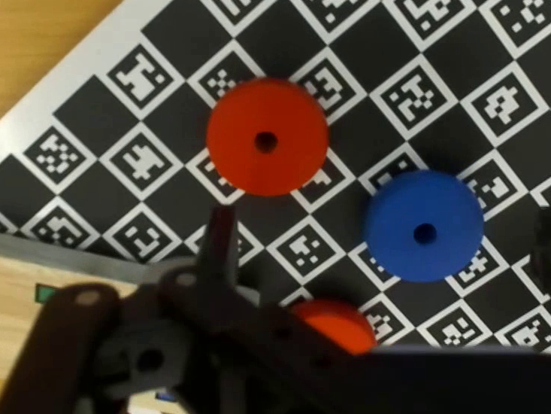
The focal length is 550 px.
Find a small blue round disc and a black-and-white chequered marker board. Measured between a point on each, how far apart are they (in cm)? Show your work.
Small blue round disc: at (425, 226), depth ~ 18.0 cm
Black-and-white chequered marker board: at (480, 55), depth ~ 16.5 cm
Difference across the image ~ 5.5 cm
Depth difference = 18.0 - 16.5 = 1.5 cm
Distance = sqrt(difference across the image**2 + depth difference**2) = sqrt(5.5**2 + 1.5**2) = 5.7 cm
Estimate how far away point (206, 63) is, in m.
0.168
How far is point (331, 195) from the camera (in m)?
0.182
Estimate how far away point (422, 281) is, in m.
0.181
